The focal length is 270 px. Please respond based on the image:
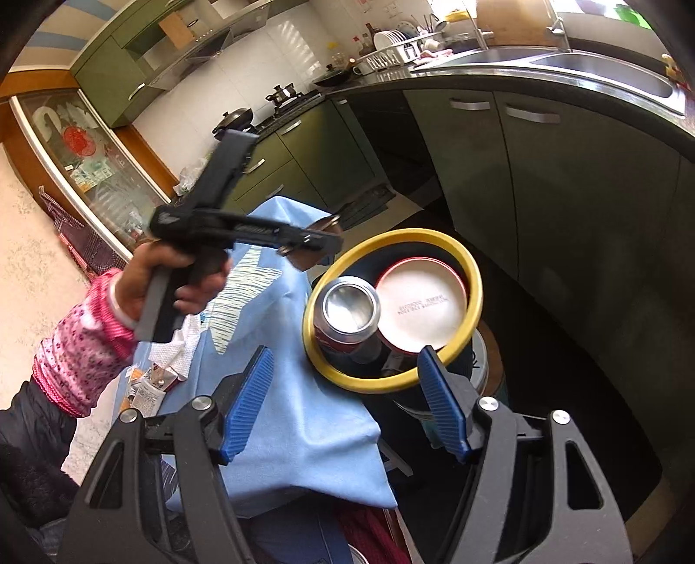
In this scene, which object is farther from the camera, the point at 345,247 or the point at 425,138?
the point at 345,247

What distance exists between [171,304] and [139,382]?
30.2 centimetres

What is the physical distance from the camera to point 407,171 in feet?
3.866

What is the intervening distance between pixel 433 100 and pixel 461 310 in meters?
0.636

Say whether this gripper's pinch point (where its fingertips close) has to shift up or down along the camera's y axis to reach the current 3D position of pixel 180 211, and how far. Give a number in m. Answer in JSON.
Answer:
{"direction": "up", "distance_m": 0.096}

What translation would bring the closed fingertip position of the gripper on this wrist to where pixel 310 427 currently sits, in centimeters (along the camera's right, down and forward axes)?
(-3.2, 9.1, 8.3)

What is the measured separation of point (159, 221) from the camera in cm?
17.4

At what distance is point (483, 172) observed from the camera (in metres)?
0.627

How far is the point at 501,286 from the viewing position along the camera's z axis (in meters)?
0.876

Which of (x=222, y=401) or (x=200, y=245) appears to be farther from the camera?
(x=200, y=245)

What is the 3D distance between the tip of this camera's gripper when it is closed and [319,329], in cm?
12.1

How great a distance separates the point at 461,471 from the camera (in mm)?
591

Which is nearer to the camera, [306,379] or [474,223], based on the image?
[306,379]

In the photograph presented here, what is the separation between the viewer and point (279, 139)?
142.8 centimetres

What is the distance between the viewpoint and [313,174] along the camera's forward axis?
1.631 meters

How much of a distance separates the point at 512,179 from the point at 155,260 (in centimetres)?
70.8

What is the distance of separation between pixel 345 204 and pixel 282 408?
5.718ft

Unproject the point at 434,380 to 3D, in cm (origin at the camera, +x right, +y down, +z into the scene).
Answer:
(3.3, 3.6, 9.2)

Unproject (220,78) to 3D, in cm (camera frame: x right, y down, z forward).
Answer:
(-94.3, -156.3, 141.3)

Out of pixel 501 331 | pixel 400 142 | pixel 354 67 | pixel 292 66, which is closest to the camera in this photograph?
pixel 501 331

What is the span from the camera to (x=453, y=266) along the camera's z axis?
1.012 ft

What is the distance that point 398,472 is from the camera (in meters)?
0.681

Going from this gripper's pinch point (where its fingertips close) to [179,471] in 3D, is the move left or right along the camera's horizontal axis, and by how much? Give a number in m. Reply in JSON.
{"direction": "left", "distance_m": 0.042}

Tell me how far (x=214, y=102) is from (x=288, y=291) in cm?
204.7

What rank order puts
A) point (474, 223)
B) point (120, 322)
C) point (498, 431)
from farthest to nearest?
point (474, 223)
point (120, 322)
point (498, 431)

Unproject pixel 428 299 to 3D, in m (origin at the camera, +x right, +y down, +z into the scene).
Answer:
(0.091, 0.016, 0.283)

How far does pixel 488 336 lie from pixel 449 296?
32.8 cm
